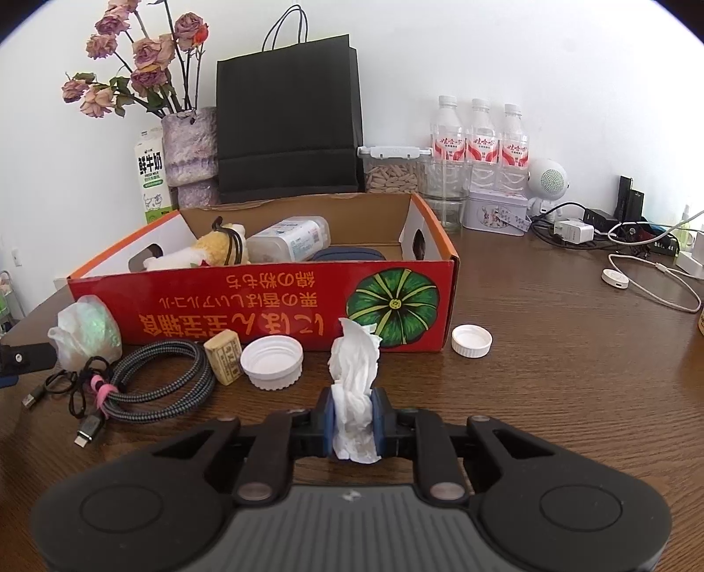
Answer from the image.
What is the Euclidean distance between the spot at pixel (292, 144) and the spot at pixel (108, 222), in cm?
66.9 centimeters
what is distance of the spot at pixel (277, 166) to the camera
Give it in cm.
50.7 centimeters
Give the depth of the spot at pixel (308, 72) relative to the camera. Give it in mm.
416 millimeters
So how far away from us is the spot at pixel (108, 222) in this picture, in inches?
29.0 inches
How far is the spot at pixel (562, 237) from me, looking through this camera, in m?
0.441 meters
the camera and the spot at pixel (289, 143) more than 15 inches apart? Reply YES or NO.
YES
